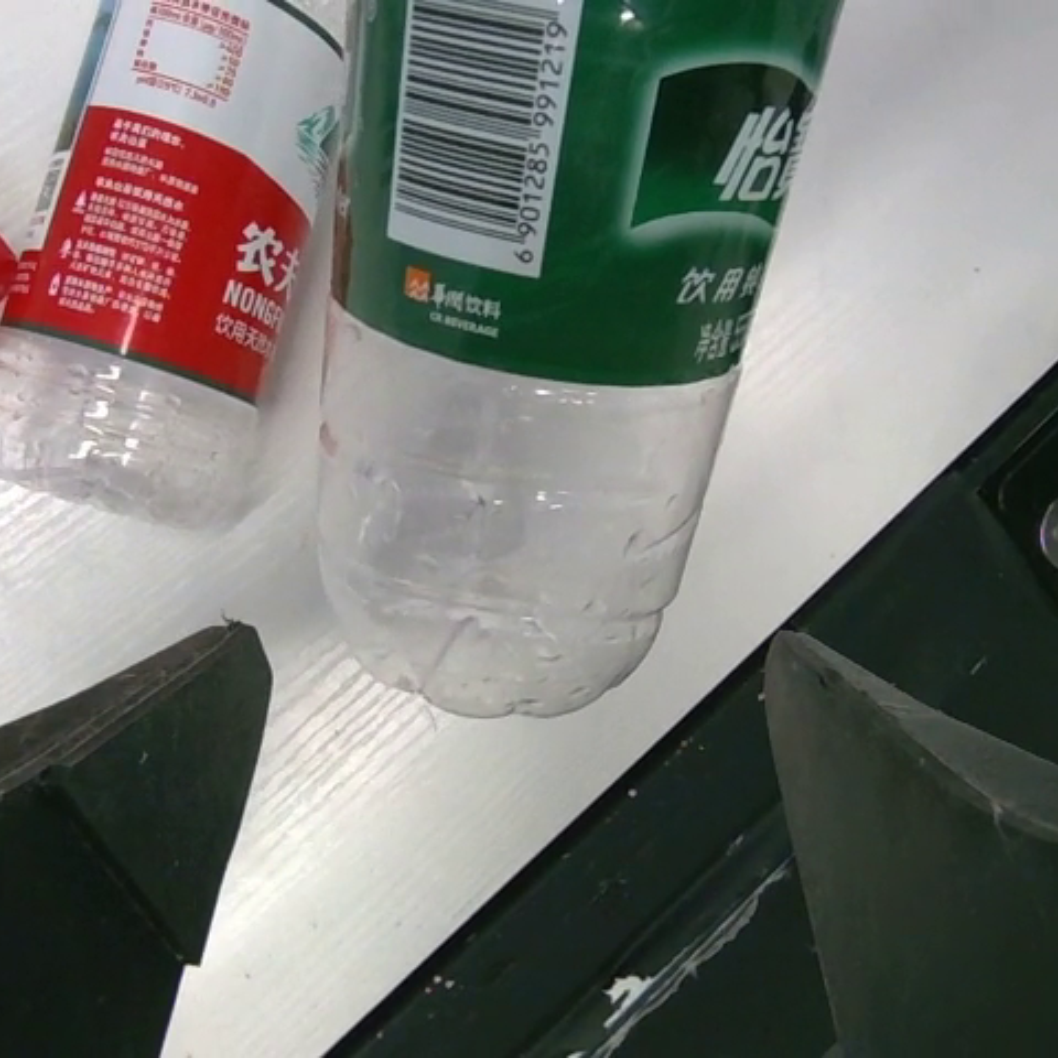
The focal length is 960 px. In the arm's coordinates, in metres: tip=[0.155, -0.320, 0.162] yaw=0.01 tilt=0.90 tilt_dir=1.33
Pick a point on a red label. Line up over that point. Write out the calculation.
Red label: at (155, 281)
Spot straight below the gripper: (511, 645)
Offset right in the image ≈ -0.060 m
Offset up in the image ≈ 0.074 m
Image right, in the arm's axes = (cos(yaw), sin(yaw)) = (cos(0.01), sin(0.01)) = (1.000, 0.010)
Image up, in the arm's axes = (-sin(yaw), cos(yaw)) = (-0.010, 1.000)
Move = offset right × image right + offset up × image up = -0.060 × (1.000, 0.010) + 0.074 × (-0.010, 1.000) = (-0.061, 0.073) m
Goal = tip + move = (0.155, -0.320) + (-0.061, 0.073) = (0.094, -0.247) m
Distance to move = √((-0.061)² + 0.073²) = 0.095 m
Lined up before moving (within 0.02 m)? 0.095 ≥ 0.02, so no
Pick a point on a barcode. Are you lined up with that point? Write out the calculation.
Barcode: at (486, 65)
Spot straight below the gripper: (511, 645)
Offset right in the image ≈ -0.013 m
Offset up in the image ≈ 0.071 m
Image right, in the arm's axes = (cos(yaw), sin(yaw)) = (cos(0.01), sin(0.01)) = (1.000, 0.010)
Image up, in the arm's axes = (-sin(yaw), cos(yaw)) = (-0.010, 1.000)
Move = offset right × image right + offset up × image up = -0.013 × (1.000, 0.010) + 0.071 × (-0.010, 1.000) = (-0.014, 0.071) m
Goal = tip + move = (0.155, -0.320) + (-0.014, 0.071) = (0.141, -0.249) m
Distance to move = √((-0.014)² + 0.071²) = 0.072 m
Lined up (within 0.02 m)? 0.072 ≥ 0.02, so no
